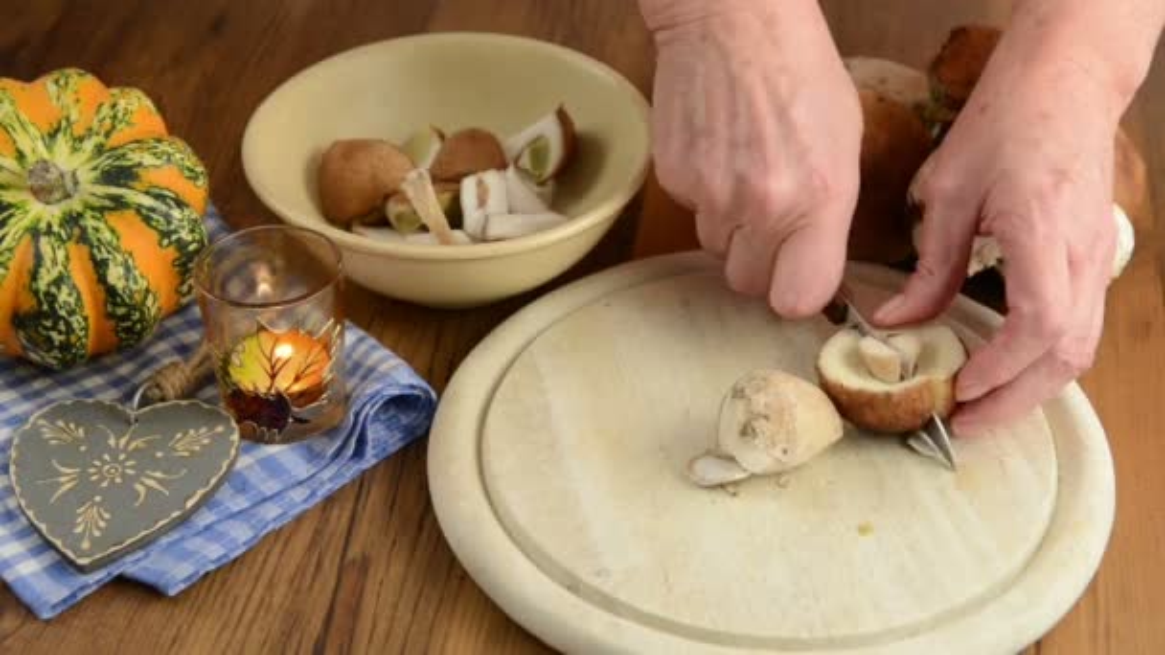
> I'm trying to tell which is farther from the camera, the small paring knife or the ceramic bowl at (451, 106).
the ceramic bowl
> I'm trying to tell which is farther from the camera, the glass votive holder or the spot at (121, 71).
the spot at (121, 71)
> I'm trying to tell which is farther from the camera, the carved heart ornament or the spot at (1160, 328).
the spot at (1160, 328)
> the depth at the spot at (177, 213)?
35.9in
